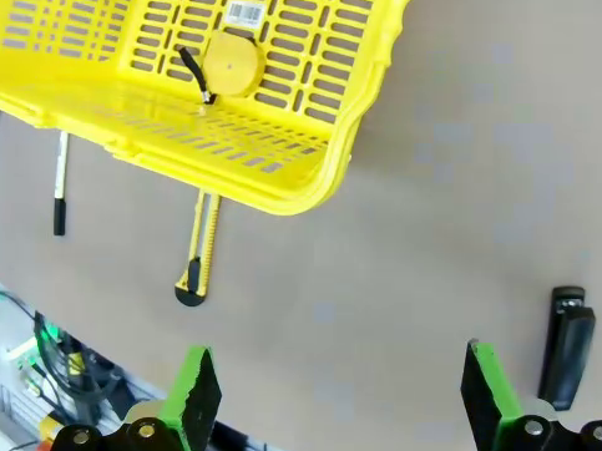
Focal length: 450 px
Say the depth of point (133, 384). Report lengths in cm. Number only.
Answer: 73.9
Say the depth of the round yellow tape measure at (231, 62). Report lengths in cm. Number only.
Answer: 40.2
Say the depth of the barcode sticker at (246, 15). Report lengths in cm. Number only.
Answer: 41.0
Say the depth of point (399, 371). Report lengths in cm. Number only.
Answer: 43.3
Say the depth of point (414, 45). Report lengths in cm. Number only.
Answer: 37.5
